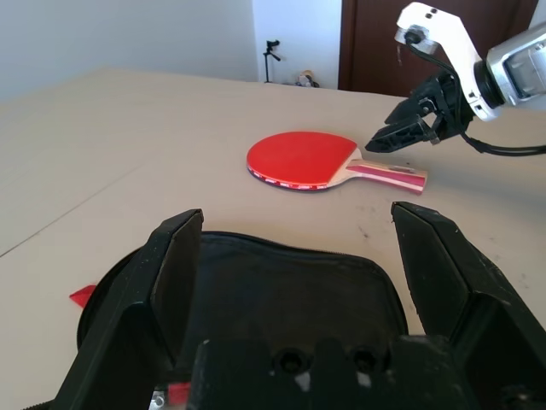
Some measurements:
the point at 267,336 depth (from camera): 26.9 cm
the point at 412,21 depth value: 36.1 cm
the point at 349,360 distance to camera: 6.1 cm
